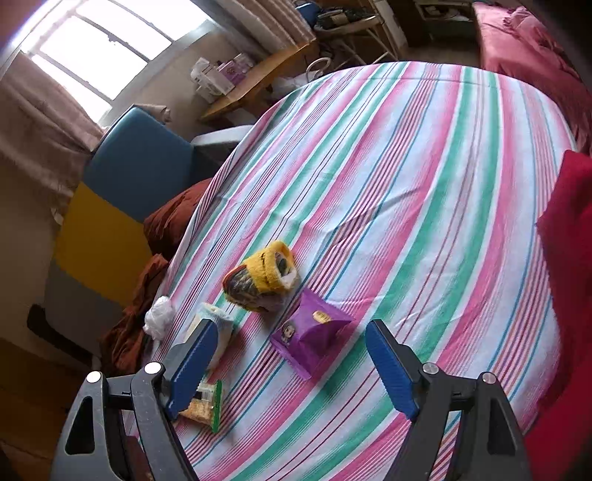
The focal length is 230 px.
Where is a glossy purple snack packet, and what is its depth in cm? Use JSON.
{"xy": [311, 337], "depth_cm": 16.0}
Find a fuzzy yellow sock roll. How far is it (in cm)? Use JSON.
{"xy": [263, 278], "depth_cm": 20.0}
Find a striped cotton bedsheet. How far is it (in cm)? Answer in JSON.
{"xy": [426, 192], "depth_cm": 17.9}
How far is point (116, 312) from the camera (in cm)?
78.7
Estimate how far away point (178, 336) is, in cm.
31.0
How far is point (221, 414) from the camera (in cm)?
20.5
